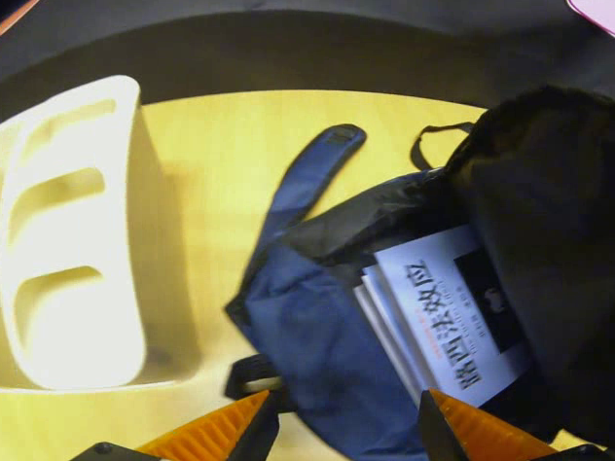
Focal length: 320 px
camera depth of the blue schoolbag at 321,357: 9.1 inches
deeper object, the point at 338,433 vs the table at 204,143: the table at 204,143
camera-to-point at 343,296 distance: 10.0 inches
